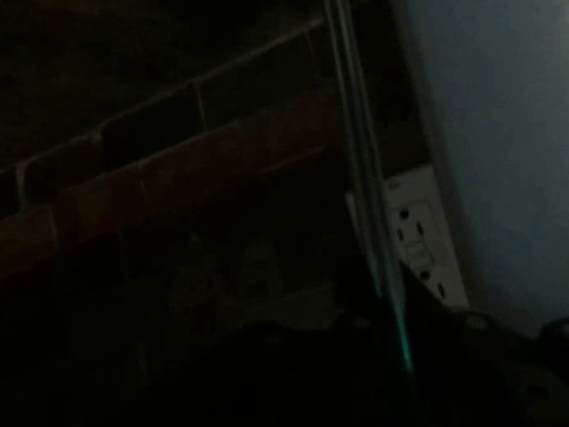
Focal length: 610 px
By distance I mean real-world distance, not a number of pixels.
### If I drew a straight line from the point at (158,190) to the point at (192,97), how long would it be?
I'd say 3.1 inches.

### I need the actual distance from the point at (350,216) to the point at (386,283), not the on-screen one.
Estimated: 10.7 inches.

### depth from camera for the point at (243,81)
Its depth is about 18.2 inches.

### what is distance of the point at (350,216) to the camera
The camera is 16.2 inches from the point at (350,216).

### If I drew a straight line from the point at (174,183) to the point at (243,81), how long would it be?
approx 3.7 inches

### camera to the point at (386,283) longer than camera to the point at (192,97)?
no

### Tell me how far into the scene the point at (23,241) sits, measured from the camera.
The depth is 20.8 inches.

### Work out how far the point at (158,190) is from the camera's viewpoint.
Close to 18.9 inches.

